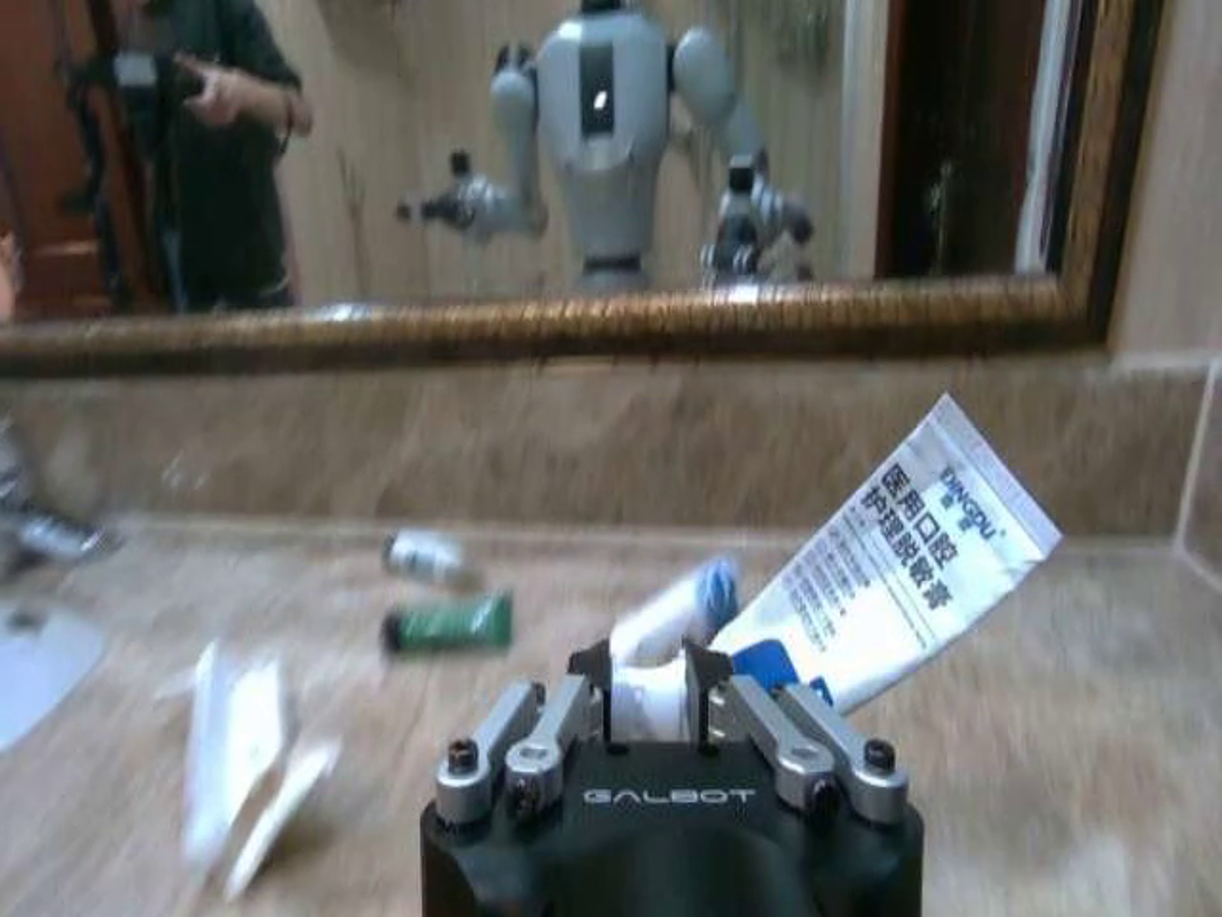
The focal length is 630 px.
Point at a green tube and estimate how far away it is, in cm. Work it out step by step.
Pixel: (478, 621)
Endpoints: (383, 628), (511, 620)
Size in pixels = sqrt((511 - 383)^2 + (628 - 620)^2) = 128 px
Real size: about 9.8 cm
Distance from the camera = focal length * real size / size in pixels = 630 * 9.8 / 128 = 48.2 cm
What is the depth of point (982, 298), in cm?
50.5
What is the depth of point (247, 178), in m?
1.57
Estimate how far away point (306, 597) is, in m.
0.57
